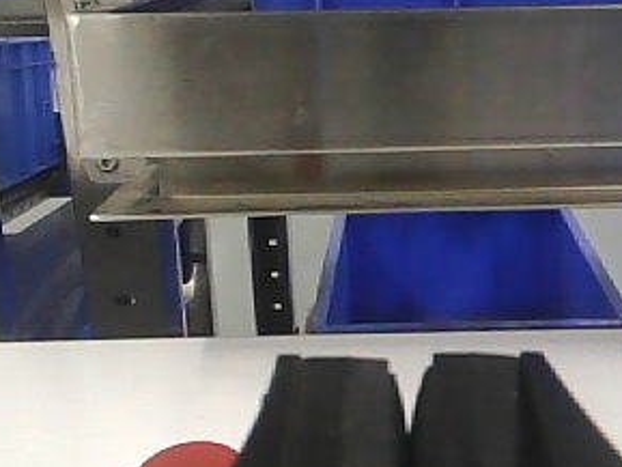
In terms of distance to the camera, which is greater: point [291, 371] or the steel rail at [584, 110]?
the steel rail at [584, 110]

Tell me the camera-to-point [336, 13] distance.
around 483 mm

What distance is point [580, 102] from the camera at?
around 486 mm

